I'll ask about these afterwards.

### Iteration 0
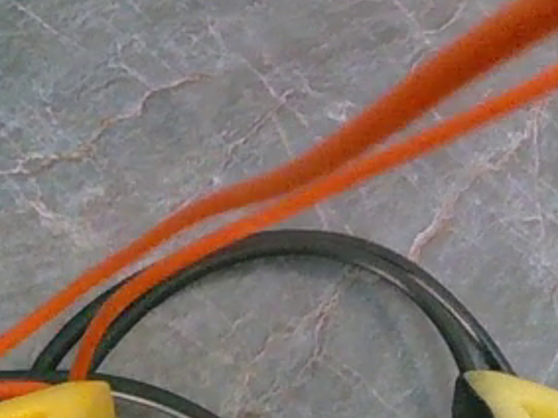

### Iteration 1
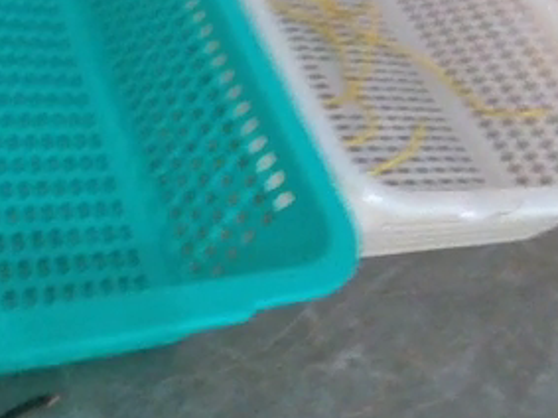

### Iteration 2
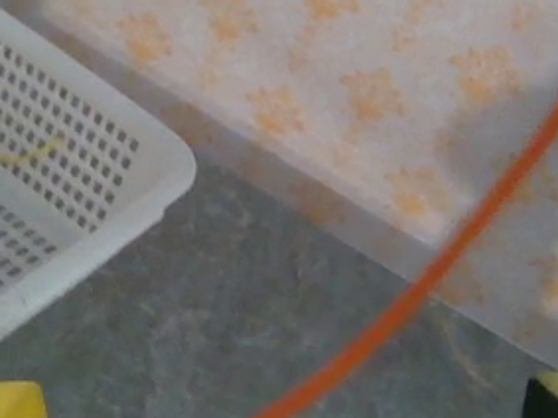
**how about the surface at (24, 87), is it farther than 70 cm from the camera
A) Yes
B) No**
B)

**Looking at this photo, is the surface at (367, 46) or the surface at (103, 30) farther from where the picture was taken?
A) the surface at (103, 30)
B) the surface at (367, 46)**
A)

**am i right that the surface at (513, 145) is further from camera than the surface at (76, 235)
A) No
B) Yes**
B)

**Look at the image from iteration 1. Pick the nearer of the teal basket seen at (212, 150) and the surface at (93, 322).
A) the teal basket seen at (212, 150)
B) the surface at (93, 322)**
B)

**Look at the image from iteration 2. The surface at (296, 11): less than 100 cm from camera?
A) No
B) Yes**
B)

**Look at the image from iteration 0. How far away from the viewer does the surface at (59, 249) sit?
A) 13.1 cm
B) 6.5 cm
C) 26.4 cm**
A)

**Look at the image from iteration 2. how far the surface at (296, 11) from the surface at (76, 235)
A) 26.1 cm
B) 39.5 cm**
A)

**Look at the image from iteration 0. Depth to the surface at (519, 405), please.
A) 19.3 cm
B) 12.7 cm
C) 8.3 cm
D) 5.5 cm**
C)

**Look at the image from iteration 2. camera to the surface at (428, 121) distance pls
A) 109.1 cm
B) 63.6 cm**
B)

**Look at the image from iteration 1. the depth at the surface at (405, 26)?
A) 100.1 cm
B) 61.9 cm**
B)

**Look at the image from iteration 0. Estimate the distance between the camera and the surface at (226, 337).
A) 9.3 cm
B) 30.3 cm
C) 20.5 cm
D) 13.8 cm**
D)

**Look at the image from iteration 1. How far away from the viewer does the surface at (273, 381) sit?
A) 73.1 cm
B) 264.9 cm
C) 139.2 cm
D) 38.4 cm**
D)

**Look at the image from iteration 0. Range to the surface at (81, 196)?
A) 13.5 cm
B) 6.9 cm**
A)

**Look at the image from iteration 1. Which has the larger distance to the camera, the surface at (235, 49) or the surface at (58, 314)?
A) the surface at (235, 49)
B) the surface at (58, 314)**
A)

